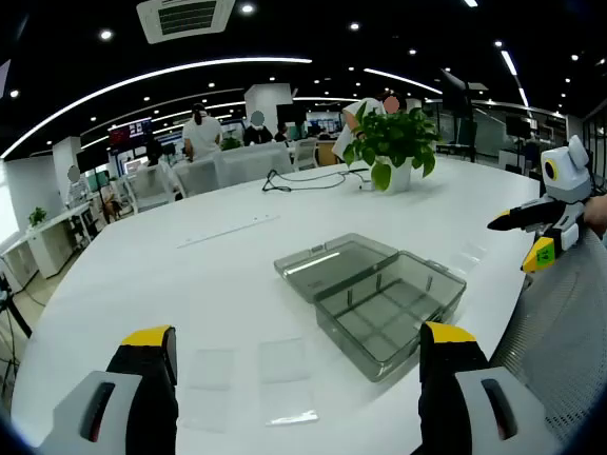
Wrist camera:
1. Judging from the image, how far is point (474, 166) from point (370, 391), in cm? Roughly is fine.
Somewhere around 169cm.
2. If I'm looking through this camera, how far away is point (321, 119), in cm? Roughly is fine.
533cm, roughly.
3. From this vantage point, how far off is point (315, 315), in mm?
About 273mm.
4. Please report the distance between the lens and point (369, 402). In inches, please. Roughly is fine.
That's 6in.
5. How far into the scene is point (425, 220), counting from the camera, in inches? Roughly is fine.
It's 20in away.
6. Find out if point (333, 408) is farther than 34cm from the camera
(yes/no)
No
